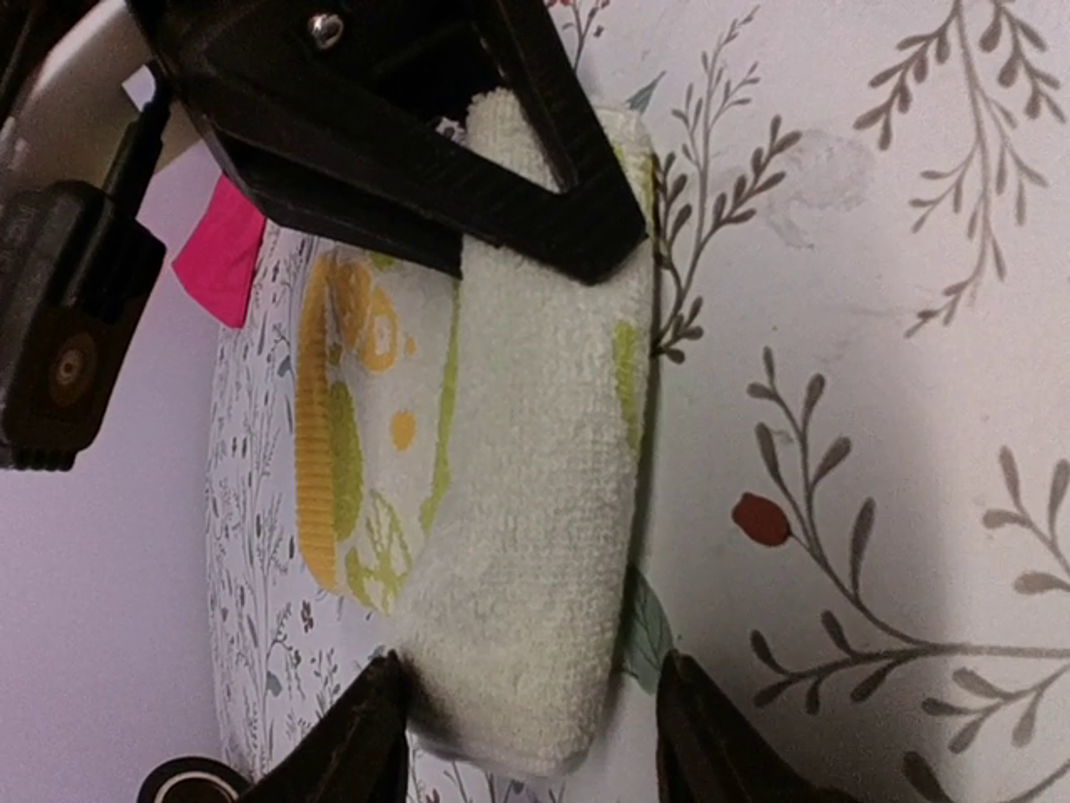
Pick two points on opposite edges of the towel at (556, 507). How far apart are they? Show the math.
Real size ≈ 3.2 cm
Opposite edges: (447, 492), (631, 518)
Apparent size = √((631 − 447)² + (518 − 492)²) = 186 px
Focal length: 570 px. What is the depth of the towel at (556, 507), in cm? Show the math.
Distance = focal length × real size / apparent size = 570 × 3.2 / 186 = 9.8 cm
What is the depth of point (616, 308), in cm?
9.7
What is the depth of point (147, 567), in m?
0.457
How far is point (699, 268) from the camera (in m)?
0.104
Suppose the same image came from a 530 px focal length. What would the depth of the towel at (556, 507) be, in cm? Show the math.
Distance = focal length × real size / apparent size = 530 × 3.2 / 186 = 9.1 cm
